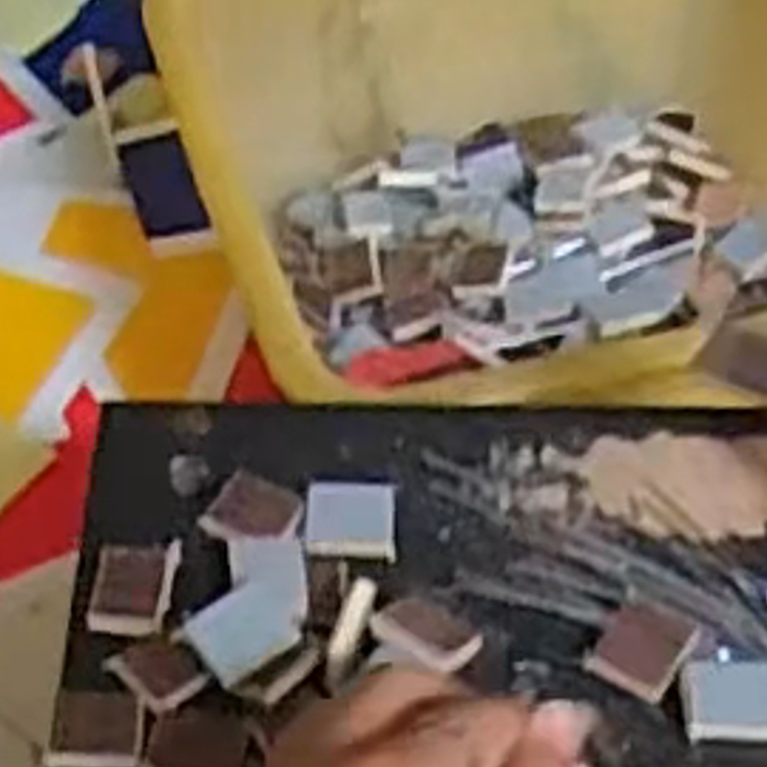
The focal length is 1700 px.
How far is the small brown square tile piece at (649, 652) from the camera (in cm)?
44.7
